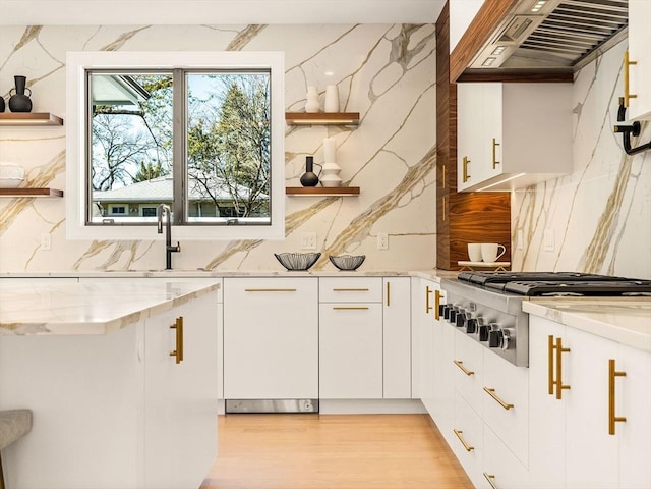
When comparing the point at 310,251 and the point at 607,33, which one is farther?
the point at 310,251

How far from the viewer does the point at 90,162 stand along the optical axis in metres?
4.68

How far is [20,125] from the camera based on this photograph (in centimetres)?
452

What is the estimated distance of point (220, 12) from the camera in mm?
4336

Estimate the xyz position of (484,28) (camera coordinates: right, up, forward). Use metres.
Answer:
(0.57, 0.78, 2.34)

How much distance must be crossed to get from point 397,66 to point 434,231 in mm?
1179

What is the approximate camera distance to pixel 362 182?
4531 mm

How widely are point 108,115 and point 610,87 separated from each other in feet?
11.3

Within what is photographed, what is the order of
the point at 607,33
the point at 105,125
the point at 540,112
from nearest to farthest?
the point at 607,33, the point at 540,112, the point at 105,125

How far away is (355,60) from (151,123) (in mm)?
1531

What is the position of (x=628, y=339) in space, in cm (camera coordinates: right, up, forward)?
(54, -17, 116)

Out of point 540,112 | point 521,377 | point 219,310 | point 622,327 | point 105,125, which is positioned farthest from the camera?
point 105,125

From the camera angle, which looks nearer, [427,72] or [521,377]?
[521,377]

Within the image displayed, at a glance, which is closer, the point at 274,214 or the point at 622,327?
the point at 622,327

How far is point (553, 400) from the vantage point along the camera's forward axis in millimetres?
1612

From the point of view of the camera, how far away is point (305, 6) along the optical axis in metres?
4.22

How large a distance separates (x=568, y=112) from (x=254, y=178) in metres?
2.32

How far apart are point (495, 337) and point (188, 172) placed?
3.20 metres

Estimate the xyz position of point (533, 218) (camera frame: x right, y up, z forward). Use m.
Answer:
(1.13, 0.14, 3.55)

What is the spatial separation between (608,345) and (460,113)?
286cm

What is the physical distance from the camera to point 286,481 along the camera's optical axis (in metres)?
2.84

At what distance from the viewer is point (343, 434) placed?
11.7ft

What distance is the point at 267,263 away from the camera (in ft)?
14.9
